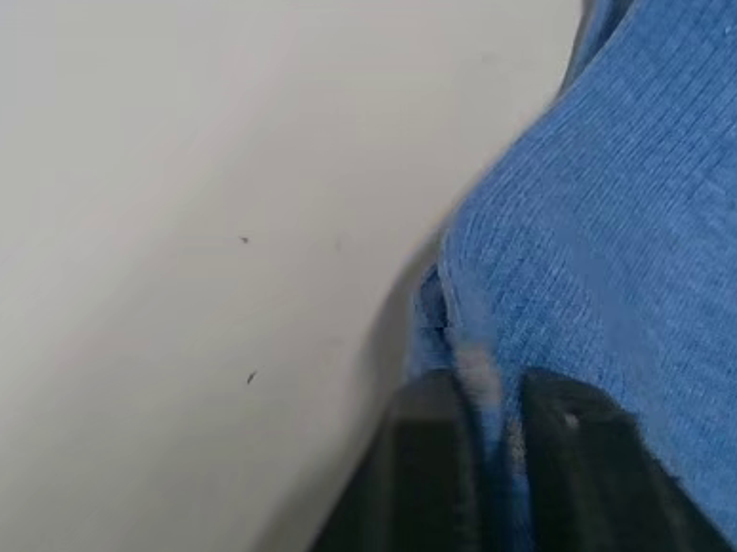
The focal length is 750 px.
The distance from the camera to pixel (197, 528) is 0.114 meters.
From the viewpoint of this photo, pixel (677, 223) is 0.126 meters away.
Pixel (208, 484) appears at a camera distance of 0.118 meters.
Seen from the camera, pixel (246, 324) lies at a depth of 0.133 meters.
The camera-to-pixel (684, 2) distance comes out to 0.141 meters.
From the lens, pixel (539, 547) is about 0.074 meters away.
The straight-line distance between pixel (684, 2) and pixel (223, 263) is 0.099 meters.
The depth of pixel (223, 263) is 0.139 meters.
